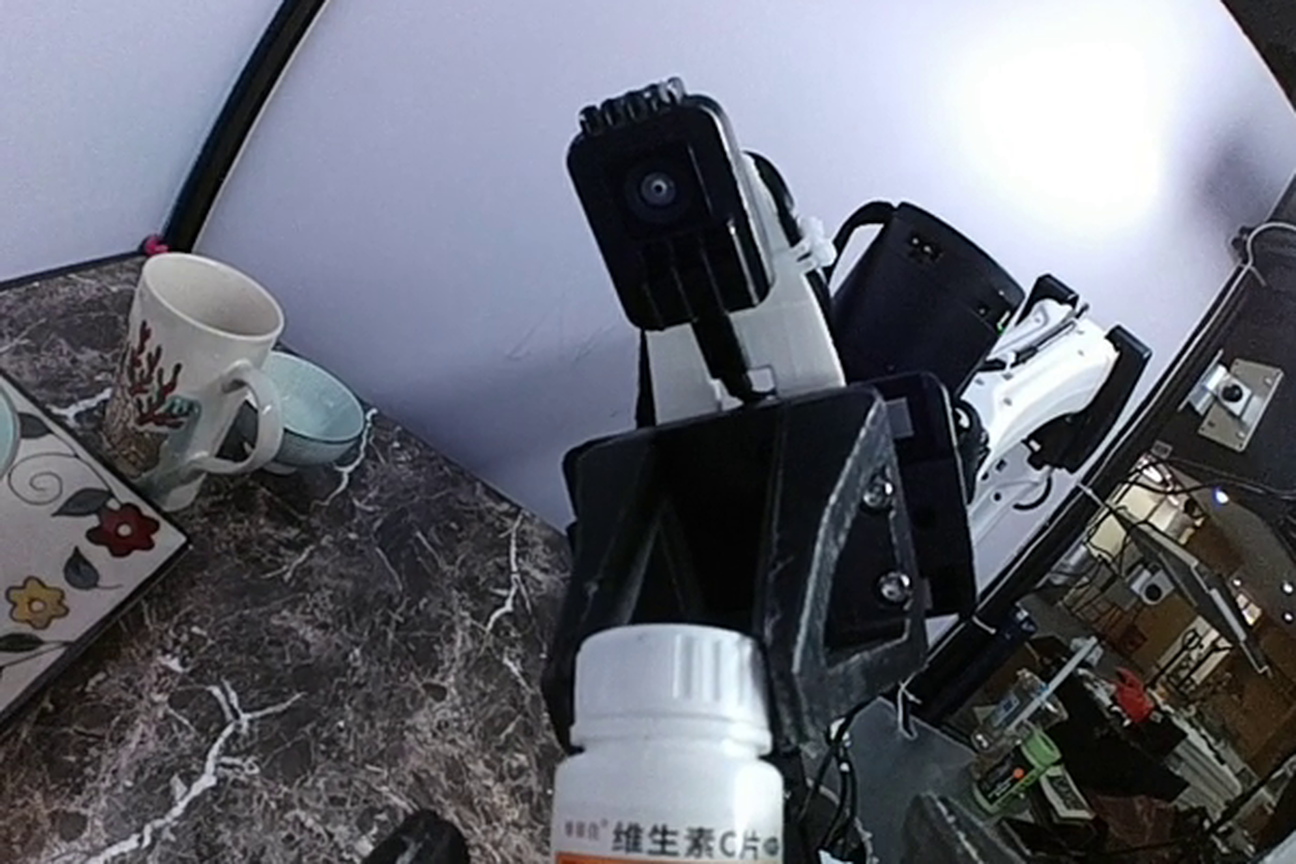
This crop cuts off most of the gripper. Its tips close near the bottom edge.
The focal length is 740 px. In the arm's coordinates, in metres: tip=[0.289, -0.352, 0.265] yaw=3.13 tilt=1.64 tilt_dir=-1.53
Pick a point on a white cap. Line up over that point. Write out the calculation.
White cap: pixel (648, 671)
Where the gripper would land: (687, 845)
Error right in the image ≈ -0.017 m
Error up in the image ≈ 0.011 m
Image right, in the arm's axes = (cos(yaw), sin(yaw)) = (cos(3.13), sin(3.13)) = (-1.000, 0.012)
Image up, in the arm's axes = (-sin(yaw), cos(yaw)) = (-0.012, -1.000)
Move = error right × image right + error up × image up = -0.017 × (-1.000, 0.012) + 0.011 × (-0.012, -1.000) = (0.017, -0.011) m
New position = tip + move = (0.289, -0.352) + (0.017, -0.011) = (0.306, -0.363) m
Distance to move = √(0.017² + (-0.011)²) = 0.02025 m
Already lined up (within 0.02 m)? 0.02025 ≥ 0.02, so no
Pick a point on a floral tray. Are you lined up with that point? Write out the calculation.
Floral tray: pixel (82, 542)
Where the gripper would land: (687, 845)
Error right in the image ≈ -0.230 m
Error up in the image ≈ 0.206 m
Image right, in the arm's axes = (cos(yaw), sin(yaw)) = (cos(3.13), sin(3.13)) = (-1.000, 0.012)
Image up, in the arm's axes = (-sin(yaw), cos(yaw)) = (-0.012, -1.000)
Move = error right × image right + error up × image up = -0.230 × (-1.000, 0.012) + 0.206 × (-0.012, -1.000) = (0.228, -0.209) m
New position = tip + move = (0.289, -0.352) + (0.228, -0.209) = (0.517, -0.561) m
Distance to move = √(0.228² + (-0.209)²) = 0.309 m
Lined up (within 0.02 m)? 0.309 ≥ 0.02, so no
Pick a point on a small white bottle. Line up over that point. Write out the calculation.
Small white bottle: pixel (667, 847)
Where the gripper would land: (687, 845)
Error right in the image ≈ -0.007 m
Error up in the image ≈ -0.008 m
Image right, in the arm's axes = (cos(yaw), sin(yaw)) = (cos(3.13), sin(3.13)) = (-1.000, 0.012)
Image up, in the arm's axes = (-sin(yaw), cos(yaw)) = (-0.012, -1.000)
Move = error right × image right + error up × image up = -0.007 × (-1.000, 0.012) + (-0.008) × (-0.012, -1.000) = (0.007, 0.008) m
New position = tip + move = (0.289, -0.352) + (0.007, 0.008) = (0.296, -0.344) m
Distance to move = √(0.007² + 0.008²) = 0.011 m
Already lined up (within 0.02 m)? 0.011 < 0.02, so yes
